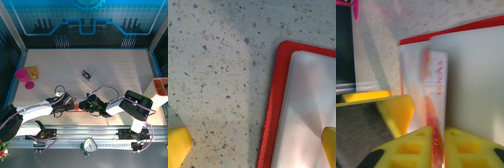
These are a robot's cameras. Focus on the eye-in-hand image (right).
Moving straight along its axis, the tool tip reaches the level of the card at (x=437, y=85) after 1.1 inches.
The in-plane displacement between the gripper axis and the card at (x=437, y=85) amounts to 0.0 inches left and 0.8 inches up.
